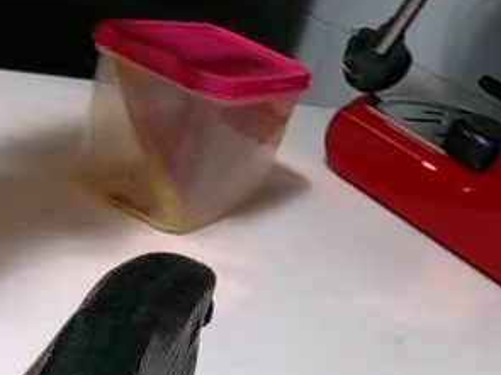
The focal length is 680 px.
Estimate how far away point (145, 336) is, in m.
0.073
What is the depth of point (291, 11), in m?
0.734
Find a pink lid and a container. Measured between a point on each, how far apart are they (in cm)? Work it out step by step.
Pink lid: at (231, 70), depth: about 27.7 cm
Container: at (194, 100), depth: about 25.1 cm
Gap across the image: about 2.0 cm
Depth gap = 27.7 - 25.1 = 2.6 cm
Distance = sqrt(gap across the image^2 + depth gap^2) = sqrt(2.0^2 + 2.6^2) = 3.3 cm
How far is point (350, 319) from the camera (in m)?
0.271
